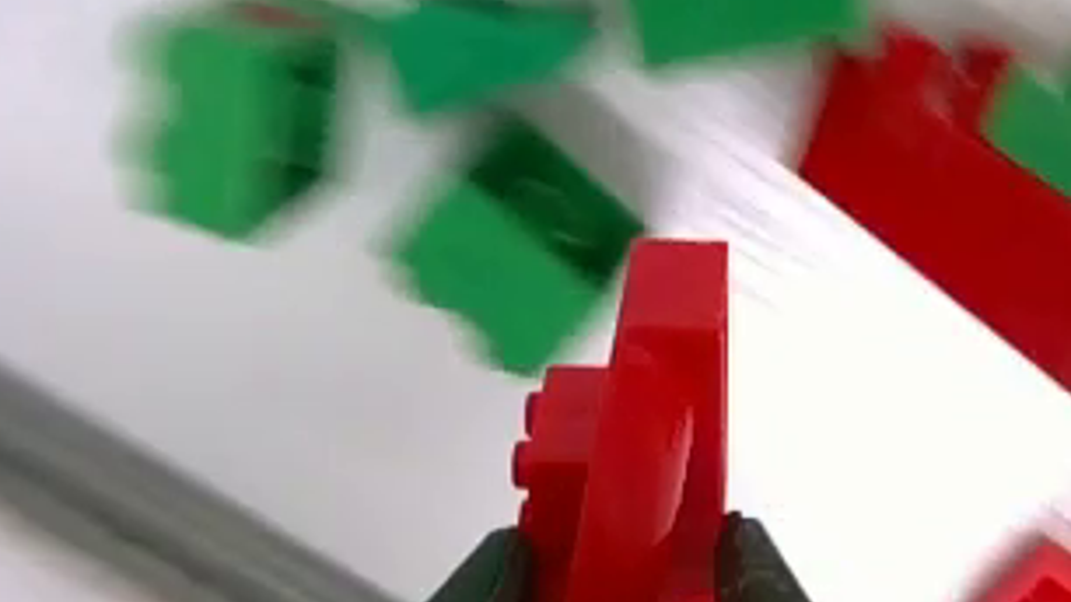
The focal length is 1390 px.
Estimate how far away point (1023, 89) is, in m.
0.17
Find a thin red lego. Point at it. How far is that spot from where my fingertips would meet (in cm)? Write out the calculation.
Where the fingertips would meet: pixel (630, 553), depth: about 14.9 cm
Thin red lego: pixel (642, 442), depth: about 13.0 cm
Ahead = object depth - fingertip depth = 13.0 - 14.9 = -1.9 cm
Right of the fingertips: about 0.2 cm
Down from the fingertips: about -1.3 cm
Total distance = sqrt(ahead^2 + right^2 + down^2) = sqrt((-1.9)^2 + 0.2^2 + (-1.3)^2) = 2.3 cm
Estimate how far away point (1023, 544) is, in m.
0.24
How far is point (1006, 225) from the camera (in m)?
0.17
